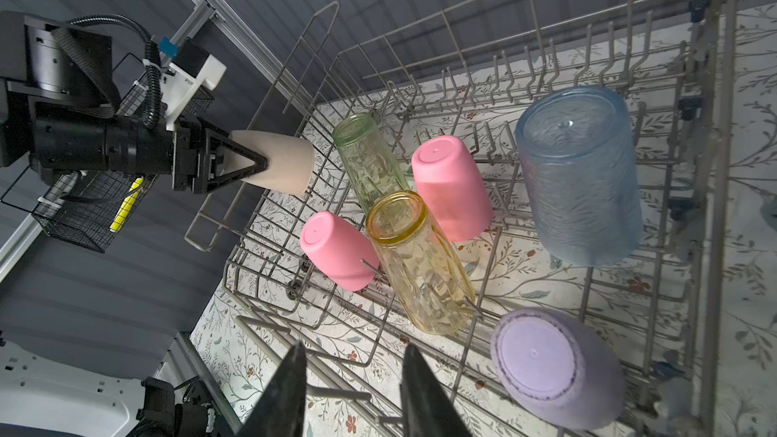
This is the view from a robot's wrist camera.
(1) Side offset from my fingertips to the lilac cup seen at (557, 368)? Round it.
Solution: Right 12 cm.
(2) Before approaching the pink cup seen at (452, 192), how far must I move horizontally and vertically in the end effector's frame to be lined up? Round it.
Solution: Right 11 cm, down 5 cm.
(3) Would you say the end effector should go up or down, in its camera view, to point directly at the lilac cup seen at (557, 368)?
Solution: Down.
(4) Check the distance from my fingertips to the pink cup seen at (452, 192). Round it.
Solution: Roughly 25 cm.
